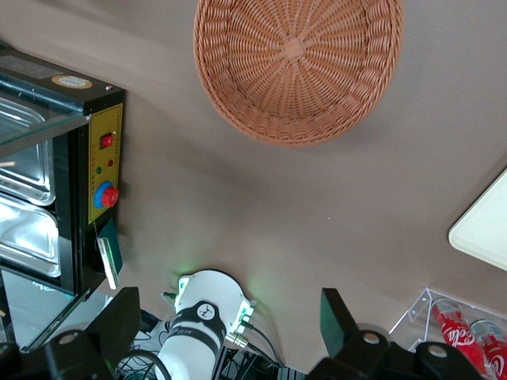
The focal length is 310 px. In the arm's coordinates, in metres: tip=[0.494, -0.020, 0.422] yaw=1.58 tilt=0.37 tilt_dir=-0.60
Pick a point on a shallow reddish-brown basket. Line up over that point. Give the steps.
Shallow reddish-brown basket: pixel (295, 70)
Where the gripper would land: (298, 120)
Offset right in the image ≈ -0.009 m
Offset up in the image ≈ 0.077 m
Image right, in the arm's axes = (cos(yaw), sin(yaw)) = (cos(1.58), sin(1.58)) = (-0.009, 1.000)
Image up, in the arm's axes = (-sin(yaw), cos(yaw)) = (-1.000, -0.009)
Move = offset right · image right + offset up · image up = -0.009 · (-0.009, 1.000) + 0.077 · (-1.000, -0.009) = (-0.077, -0.010) m
Goal = tip + move = (0.494, -0.020) + (-0.077, -0.010) = (0.417, -0.030) m
Distance to move = √((-0.077)² + (-0.010)²) = 0.078 m
Lined up to begin with (within 0.02 m)? 0.078 ≥ 0.02, so no
